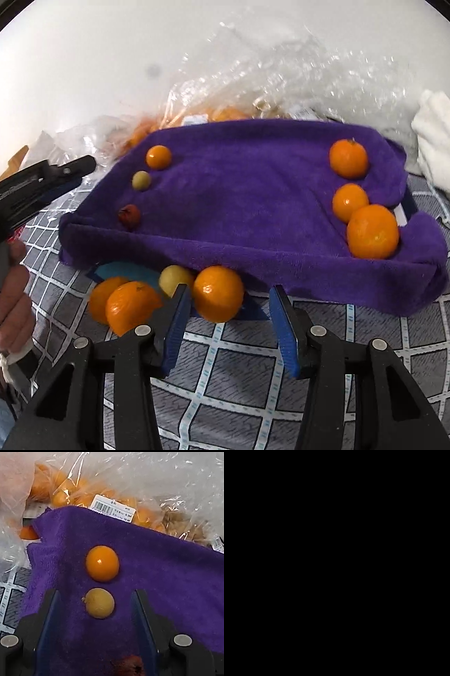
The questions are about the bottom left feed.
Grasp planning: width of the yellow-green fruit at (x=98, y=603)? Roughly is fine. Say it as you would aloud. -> Three centimetres
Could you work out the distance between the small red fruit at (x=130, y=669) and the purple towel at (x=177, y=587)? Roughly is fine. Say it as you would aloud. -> Fourteen centimetres
